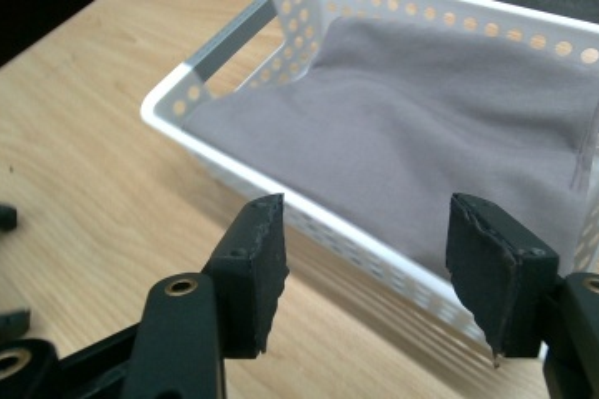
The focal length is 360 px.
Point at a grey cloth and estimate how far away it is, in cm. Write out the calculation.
Location: (430, 112)
Opposite edges: (198, 109), (588, 178)
Span in the image = sqrt((588 - 198)**2 + (178 - 109)**2) = 396 px
Actual span ~ 23.2 cm
Distance = focal length * actual span / span in the image = 360 * 23.2 / 396 = 21.1 cm
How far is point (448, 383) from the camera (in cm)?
18.6
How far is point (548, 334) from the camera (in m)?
0.070
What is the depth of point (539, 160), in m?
0.214
